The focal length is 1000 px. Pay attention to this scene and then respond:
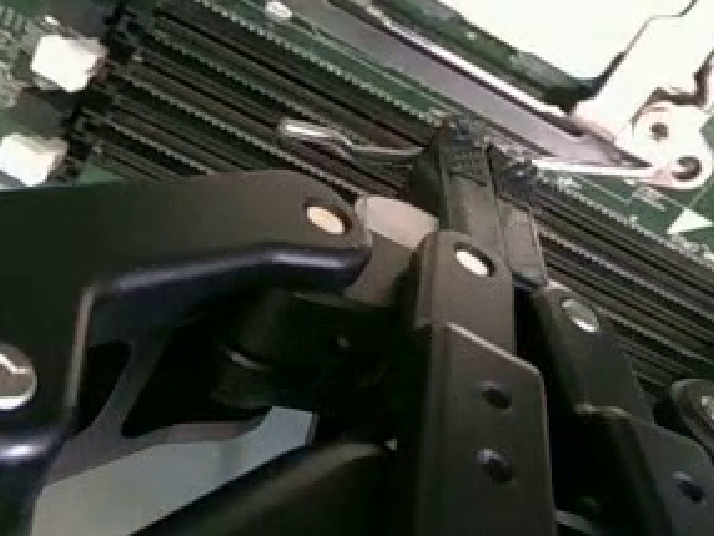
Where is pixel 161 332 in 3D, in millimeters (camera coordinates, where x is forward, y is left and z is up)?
(101, 20, -7)

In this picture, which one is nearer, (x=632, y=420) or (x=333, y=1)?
(x=632, y=420)

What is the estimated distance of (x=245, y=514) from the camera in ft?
0.250

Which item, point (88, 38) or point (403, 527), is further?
point (88, 38)

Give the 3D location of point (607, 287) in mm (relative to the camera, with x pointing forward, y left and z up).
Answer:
(196, -50, -4)

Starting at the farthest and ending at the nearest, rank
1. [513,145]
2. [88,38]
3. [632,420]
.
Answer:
[513,145] → [88,38] → [632,420]

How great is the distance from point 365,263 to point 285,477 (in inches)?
1.47

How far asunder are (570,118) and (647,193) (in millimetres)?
27

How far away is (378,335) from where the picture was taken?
0.112 m

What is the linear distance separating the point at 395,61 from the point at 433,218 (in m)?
0.044

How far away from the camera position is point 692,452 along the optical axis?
0.099 metres

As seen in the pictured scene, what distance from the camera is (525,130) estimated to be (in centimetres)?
17.9

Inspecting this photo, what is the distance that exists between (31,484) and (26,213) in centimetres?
2.8

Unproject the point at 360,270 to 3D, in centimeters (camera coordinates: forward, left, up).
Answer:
(11.3, -0.1, 0.0)

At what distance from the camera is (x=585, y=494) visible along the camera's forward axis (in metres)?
0.097

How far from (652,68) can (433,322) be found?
0.086 metres

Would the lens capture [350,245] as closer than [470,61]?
Yes

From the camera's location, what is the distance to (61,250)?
8.8 cm

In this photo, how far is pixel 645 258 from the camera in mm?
191

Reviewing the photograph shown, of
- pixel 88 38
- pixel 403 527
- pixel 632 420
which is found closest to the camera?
pixel 403 527

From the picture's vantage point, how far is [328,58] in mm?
174

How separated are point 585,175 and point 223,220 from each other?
9.9 centimetres

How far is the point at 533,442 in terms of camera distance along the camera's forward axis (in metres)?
0.088
